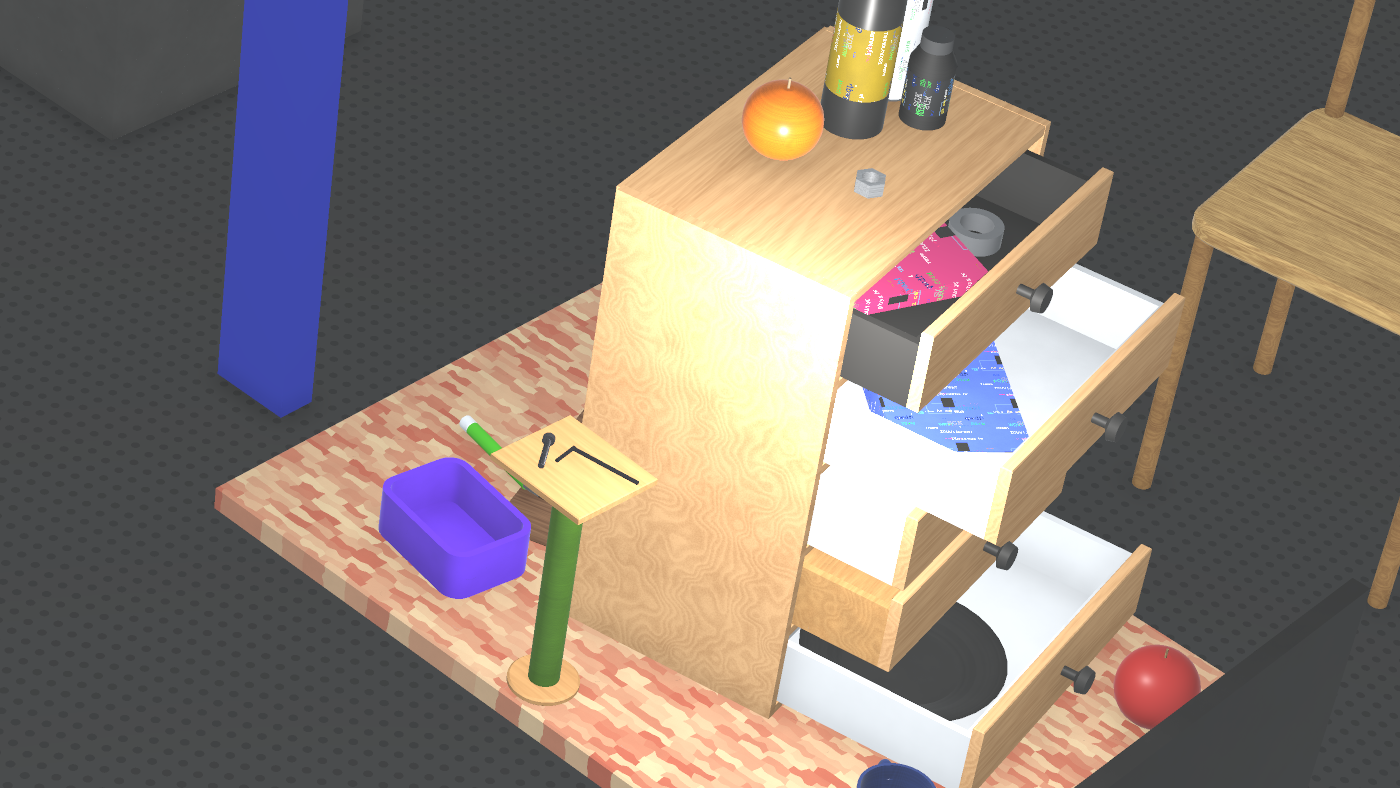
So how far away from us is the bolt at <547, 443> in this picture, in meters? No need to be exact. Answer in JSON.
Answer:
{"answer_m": 3.3}
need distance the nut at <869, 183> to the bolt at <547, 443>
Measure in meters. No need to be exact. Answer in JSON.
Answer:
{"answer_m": 0.4}
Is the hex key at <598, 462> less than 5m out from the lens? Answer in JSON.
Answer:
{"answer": true}
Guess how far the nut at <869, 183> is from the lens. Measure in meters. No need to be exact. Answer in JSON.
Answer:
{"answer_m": 3.3}
